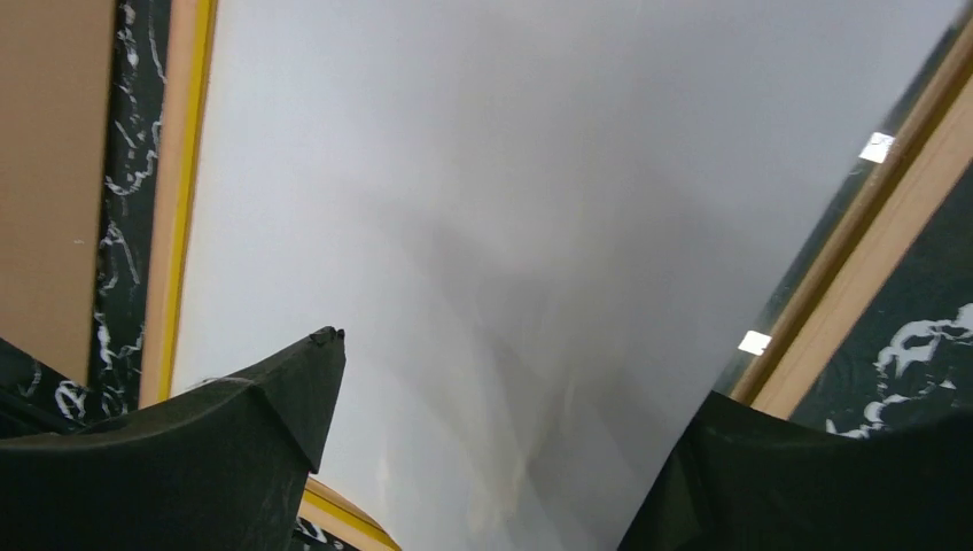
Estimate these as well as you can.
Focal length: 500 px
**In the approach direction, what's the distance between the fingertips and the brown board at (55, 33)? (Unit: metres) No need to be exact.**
0.21 metres.

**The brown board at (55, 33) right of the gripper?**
Nope.

